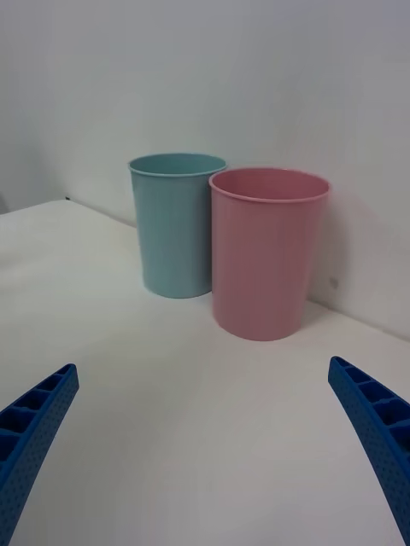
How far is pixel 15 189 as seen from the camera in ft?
4.383

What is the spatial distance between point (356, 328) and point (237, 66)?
0.451m

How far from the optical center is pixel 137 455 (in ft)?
1.158

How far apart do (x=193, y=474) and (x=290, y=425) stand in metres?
0.123

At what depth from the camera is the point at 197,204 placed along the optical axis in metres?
0.510

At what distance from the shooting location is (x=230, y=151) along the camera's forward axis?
0.587 metres

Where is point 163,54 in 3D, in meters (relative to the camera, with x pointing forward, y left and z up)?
(0.601, 0.069, 0.401)

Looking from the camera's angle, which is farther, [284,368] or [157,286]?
[157,286]

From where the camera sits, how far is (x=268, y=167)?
1.714 feet

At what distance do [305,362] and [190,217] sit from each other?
10.65 inches

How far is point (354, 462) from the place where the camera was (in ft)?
1.130

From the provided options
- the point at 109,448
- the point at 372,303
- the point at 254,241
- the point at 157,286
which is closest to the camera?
the point at 109,448

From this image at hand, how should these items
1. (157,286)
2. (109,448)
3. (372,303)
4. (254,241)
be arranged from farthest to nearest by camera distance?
(157,286) > (372,303) > (254,241) > (109,448)

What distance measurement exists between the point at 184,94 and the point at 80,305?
1.382 ft

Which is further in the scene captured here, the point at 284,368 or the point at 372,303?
the point at 372,303

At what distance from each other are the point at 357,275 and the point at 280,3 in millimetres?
396

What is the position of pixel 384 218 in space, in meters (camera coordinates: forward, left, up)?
(0.463, -0.255, 0.079)

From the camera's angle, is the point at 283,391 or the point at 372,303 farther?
the point at 372,303

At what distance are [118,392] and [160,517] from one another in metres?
0.155

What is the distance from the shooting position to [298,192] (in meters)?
0.508

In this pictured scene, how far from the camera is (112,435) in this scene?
0.372m

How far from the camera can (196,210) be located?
0.515 metres

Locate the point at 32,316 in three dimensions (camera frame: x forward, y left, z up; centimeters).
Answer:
(55.3, 27.9, -6.9)
